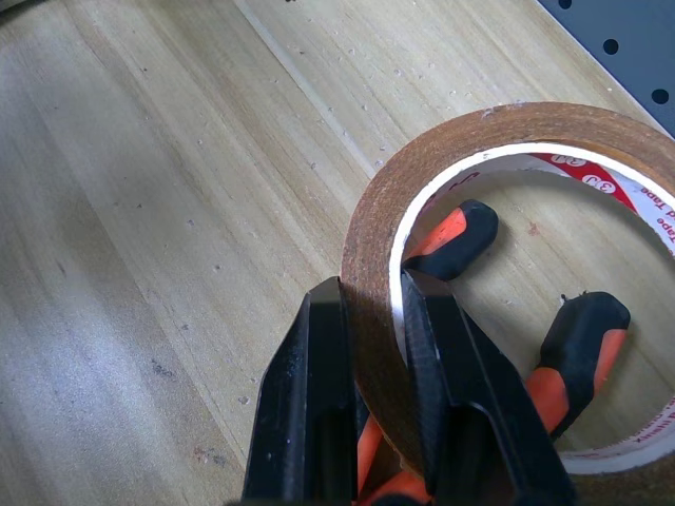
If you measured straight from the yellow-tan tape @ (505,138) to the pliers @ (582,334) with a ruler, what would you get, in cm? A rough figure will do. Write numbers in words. Six centimetres
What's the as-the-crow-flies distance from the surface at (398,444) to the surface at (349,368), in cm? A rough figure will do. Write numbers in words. Three centimetres
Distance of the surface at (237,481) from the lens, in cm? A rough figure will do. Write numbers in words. Eleven centimetres
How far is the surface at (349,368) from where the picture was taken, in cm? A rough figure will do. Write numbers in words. Seven centimetres
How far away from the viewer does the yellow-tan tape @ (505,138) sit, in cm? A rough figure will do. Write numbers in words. Eleven centimetres
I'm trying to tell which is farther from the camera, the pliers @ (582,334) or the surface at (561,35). The surface at (561,35)
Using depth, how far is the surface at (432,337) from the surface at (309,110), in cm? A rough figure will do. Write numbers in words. Ten centimetres
